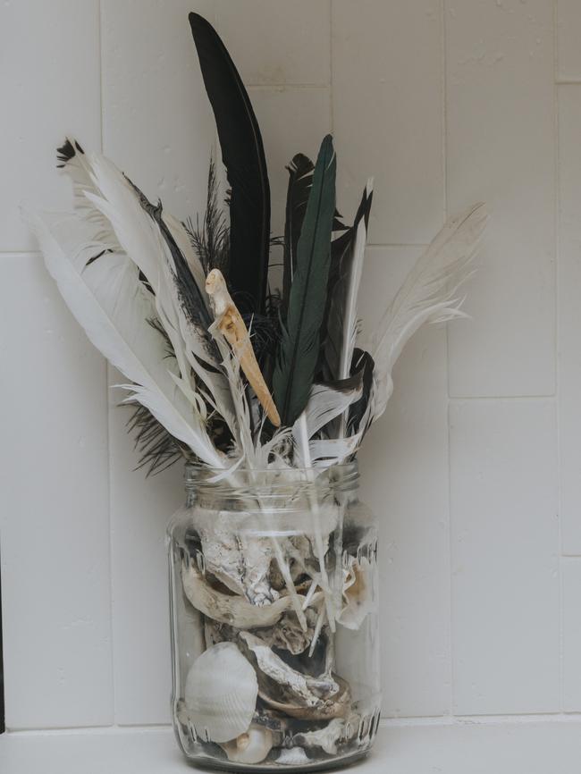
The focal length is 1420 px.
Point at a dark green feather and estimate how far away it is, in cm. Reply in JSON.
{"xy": [307, 293], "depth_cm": 72.2}
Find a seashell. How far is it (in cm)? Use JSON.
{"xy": [221, 693], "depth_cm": 72.9}
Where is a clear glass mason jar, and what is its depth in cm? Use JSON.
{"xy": [273, 618], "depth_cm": 72.2}
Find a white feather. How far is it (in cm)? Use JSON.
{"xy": [161, 279], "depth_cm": 72.7}
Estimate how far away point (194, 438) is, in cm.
73.6
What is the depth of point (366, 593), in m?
0.761
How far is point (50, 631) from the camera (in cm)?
82.8
